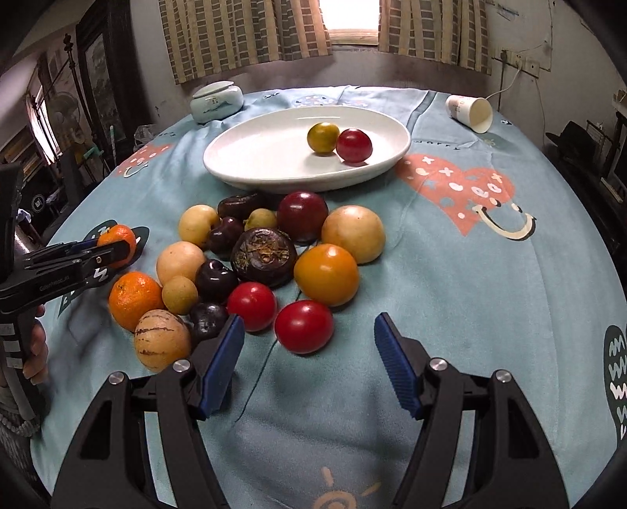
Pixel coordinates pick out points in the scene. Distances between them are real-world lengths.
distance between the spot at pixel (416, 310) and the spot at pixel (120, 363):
22.1 centimetres
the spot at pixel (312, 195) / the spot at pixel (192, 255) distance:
10.3 centimetres
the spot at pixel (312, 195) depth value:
18.1 centimetres
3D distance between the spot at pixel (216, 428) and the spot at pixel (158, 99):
179.3 centimetres
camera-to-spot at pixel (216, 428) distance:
10.4 centimetres
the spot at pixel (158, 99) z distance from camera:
110.7 centimetres
